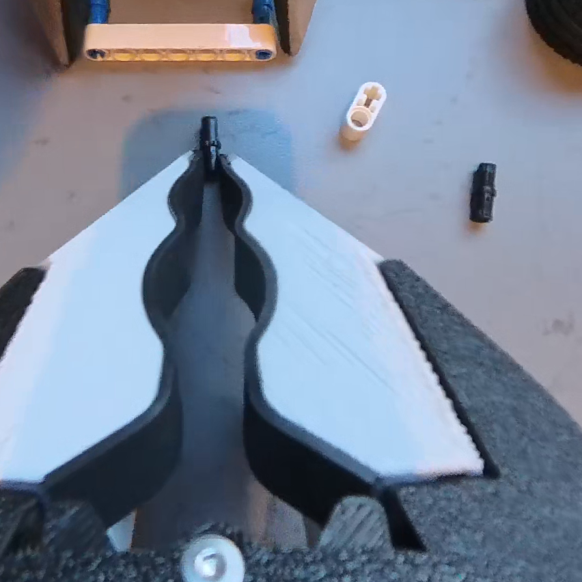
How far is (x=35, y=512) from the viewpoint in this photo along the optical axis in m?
0.061

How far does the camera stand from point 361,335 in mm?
87

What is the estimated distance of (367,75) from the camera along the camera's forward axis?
0.159m

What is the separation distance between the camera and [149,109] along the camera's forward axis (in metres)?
0.149

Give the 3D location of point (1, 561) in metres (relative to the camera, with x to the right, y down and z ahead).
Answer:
(-0.030, 0.027, 0.056)

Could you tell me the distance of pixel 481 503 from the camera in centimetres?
6.9

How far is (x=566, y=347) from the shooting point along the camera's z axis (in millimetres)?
158

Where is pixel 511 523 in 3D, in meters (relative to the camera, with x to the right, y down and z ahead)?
(0.023, 0.024, 0.067)

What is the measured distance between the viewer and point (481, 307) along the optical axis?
0.156m

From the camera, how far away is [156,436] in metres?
0.071

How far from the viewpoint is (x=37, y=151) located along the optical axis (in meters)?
0.144
